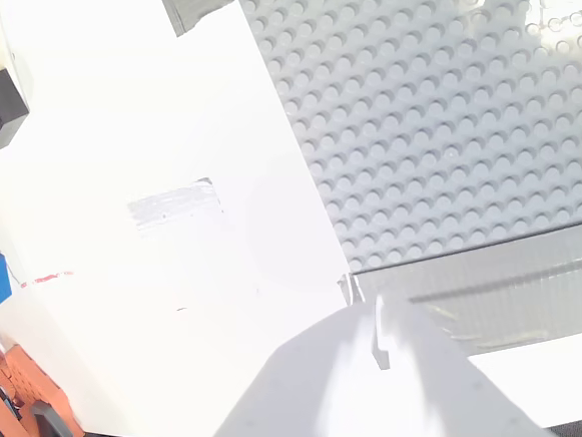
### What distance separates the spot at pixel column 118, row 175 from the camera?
24.0cm.

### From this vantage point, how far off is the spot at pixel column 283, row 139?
20.2cm.

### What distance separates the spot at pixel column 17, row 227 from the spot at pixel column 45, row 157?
6.2cm.

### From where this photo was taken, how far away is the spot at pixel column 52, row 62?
22.8cm.

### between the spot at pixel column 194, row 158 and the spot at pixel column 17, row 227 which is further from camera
The spot at pixel column 17, row 227.

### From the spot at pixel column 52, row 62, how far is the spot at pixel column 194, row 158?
9.2cm.

